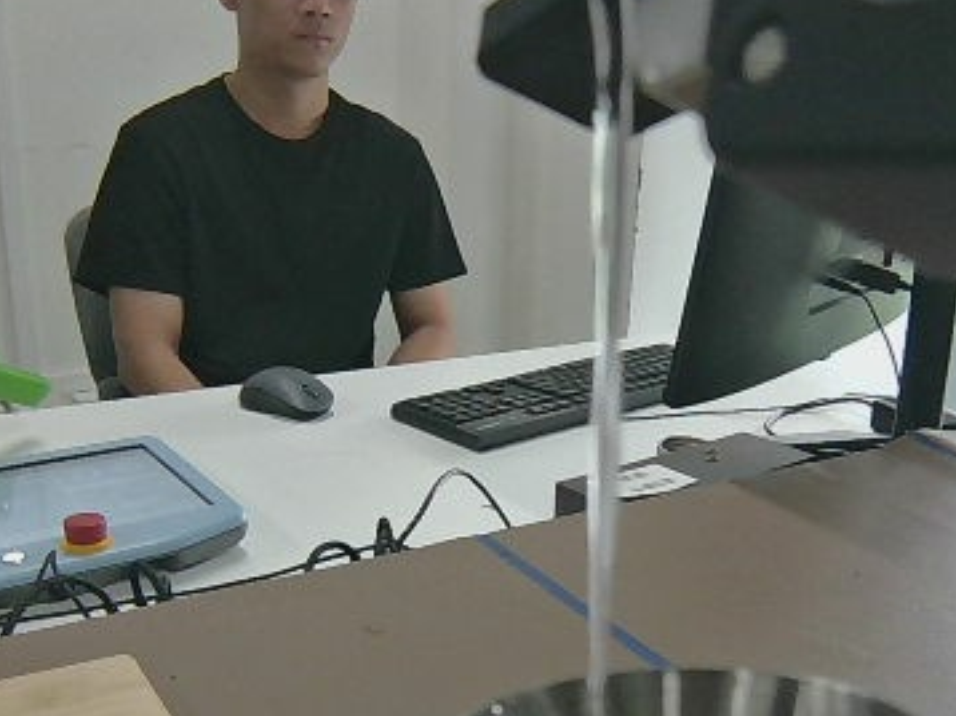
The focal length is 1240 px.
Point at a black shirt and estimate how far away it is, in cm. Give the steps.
Pixel: (284, 239)
Endpoints: (136, 119), (376, 316)
Span in the image = √((376 - 136)² + (316 - 119)²) = 310 px
True span ≈ 40.2 cm
Depth = focal length · true span / span in the image = 1240 · 40.2 / 310 = 160.8 cm
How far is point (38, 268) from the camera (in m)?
2.377
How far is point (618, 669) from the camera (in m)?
0.618
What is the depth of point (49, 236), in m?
2.369
